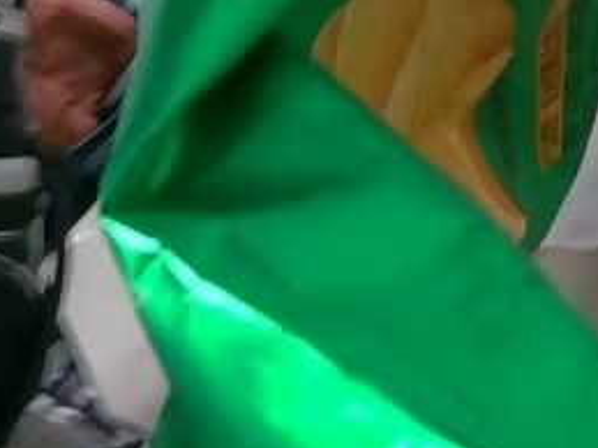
3D dist point (24, 107) to point (125, 252): 0.286 m
camera-nearest of point (479, 88) and point (3, 287): Point (479, 88)
farthest of point (10, 245) and point (225, 287): Point (10, 245)
nearest to cam (point (8, 86)|point (125, 252)): Point (125, 252)
distance camera to point (24, 107): 0.332 m
